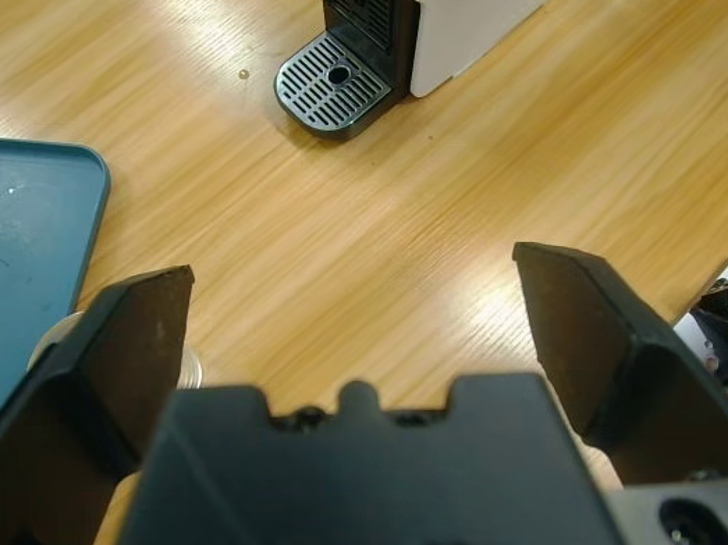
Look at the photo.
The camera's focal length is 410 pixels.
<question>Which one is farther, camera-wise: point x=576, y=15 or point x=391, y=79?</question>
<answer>point x=576, y=15</answer>
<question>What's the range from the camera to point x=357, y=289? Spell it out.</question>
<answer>thirty-three centimetres</answer>
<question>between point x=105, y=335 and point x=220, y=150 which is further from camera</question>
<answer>point x=220, y=150</answer>
